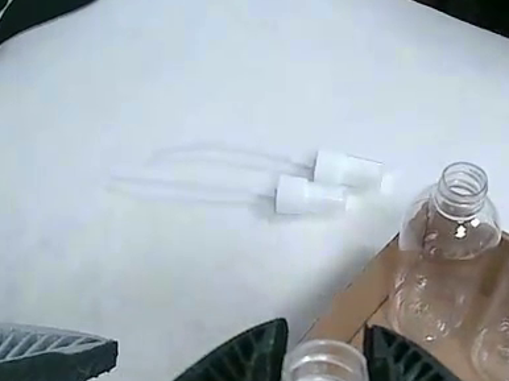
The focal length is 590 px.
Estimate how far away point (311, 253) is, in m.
0.406
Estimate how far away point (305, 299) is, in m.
0.387
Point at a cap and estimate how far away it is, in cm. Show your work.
Position in the image: (298, 197)
Endpoints: (276, 195), (346, 195)
Span in pixels = 346 − 276 = 70 px
Real span ≈ 5.1 cm
Distance from the camera = focal length × real span ÷ span in pixels = 590 × 5.1 ÷ 70 = 43.0 cm
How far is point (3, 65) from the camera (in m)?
0.507
